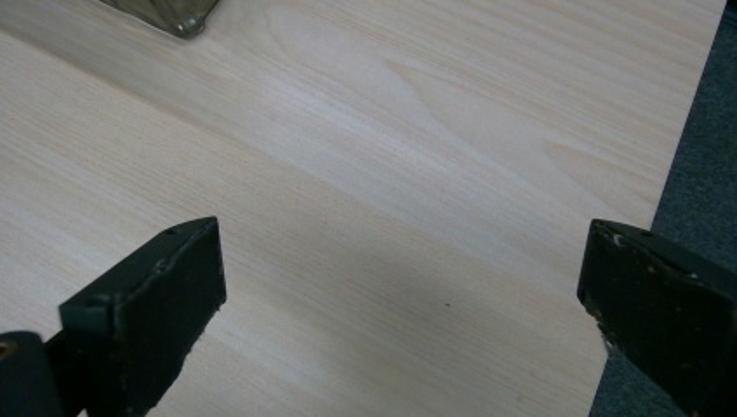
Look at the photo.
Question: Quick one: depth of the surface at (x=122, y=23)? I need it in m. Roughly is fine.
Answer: 0.19 m

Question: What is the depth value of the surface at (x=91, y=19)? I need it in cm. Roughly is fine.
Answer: 19 cm

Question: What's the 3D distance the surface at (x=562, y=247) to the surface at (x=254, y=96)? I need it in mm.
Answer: 161 mm

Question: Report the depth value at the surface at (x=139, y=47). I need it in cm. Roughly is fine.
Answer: 19 cm

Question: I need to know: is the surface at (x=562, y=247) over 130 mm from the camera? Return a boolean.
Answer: True

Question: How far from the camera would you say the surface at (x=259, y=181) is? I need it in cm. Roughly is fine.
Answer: 17 cm

